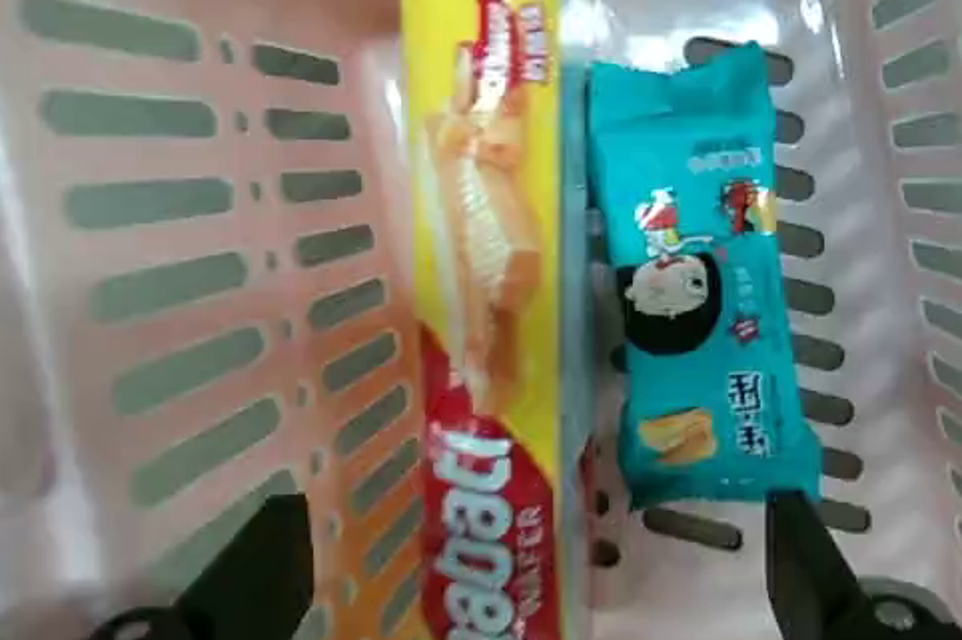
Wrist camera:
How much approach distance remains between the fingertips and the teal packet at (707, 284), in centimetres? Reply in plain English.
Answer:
Ignoring sideways offset, the teal packet at (707, 284) is ahead of the fingertips along the gripper's axis by 5.9 centimetres.
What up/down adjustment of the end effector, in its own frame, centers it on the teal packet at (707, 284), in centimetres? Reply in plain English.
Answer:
The up/down offset of the teal packet at (707, 284) from the tool axis, in the tool frame, is 3.2 centimetres up.
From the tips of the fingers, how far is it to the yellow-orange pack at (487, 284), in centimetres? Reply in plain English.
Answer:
Measured at the fingertips, my distance to the yellow-orange pack at (487, 284) is 4.5 centimetres.
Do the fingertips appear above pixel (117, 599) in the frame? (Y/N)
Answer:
Y.
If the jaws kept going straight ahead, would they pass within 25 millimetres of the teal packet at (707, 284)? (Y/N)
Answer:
N
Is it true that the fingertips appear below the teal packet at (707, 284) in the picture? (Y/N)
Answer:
Y.
